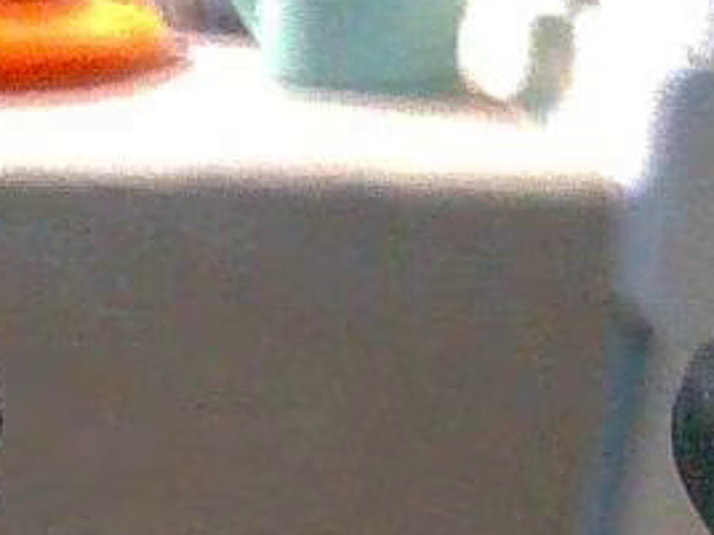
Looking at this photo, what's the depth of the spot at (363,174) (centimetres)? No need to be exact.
30 centimetres

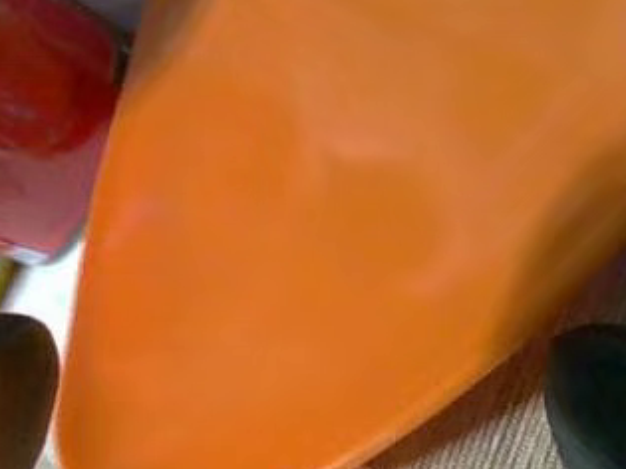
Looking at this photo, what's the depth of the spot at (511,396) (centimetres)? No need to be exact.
12 centimetres

